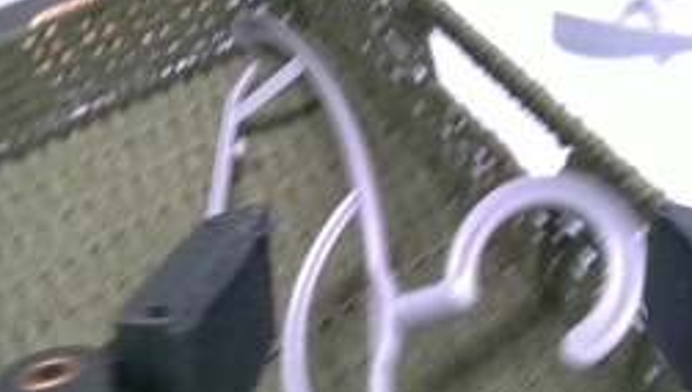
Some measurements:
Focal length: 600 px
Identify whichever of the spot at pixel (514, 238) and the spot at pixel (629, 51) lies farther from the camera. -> spot at pixel (629, 51)
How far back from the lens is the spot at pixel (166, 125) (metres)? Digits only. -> 0.343
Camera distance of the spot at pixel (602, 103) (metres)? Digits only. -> 0.326
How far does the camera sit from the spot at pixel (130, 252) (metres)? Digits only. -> 0.300
